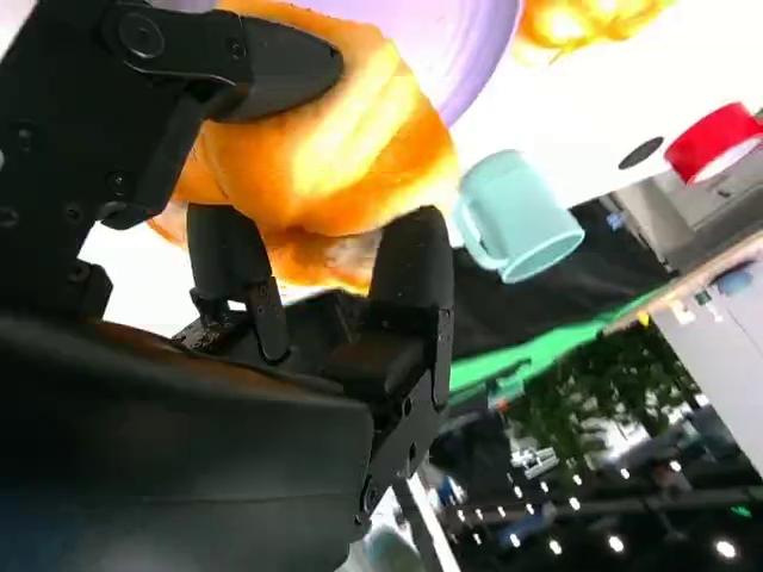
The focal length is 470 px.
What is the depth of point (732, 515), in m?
3.347
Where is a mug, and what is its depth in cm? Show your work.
Location: (513, 215)
Opposite edges: (467, 252), (550, 187)
Size in the image = √((550 − 467)² + (252 − 187)²) = 105 px
Real size ≈ 9.5 cm
Depth = focal length × real size ÷ size in the image = 470 × 9.5 ÷ 105 = 42.5 cm
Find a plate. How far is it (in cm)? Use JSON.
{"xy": [459, 49], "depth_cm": 25.7}
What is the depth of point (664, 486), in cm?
360.6
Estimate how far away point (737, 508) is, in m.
3.332
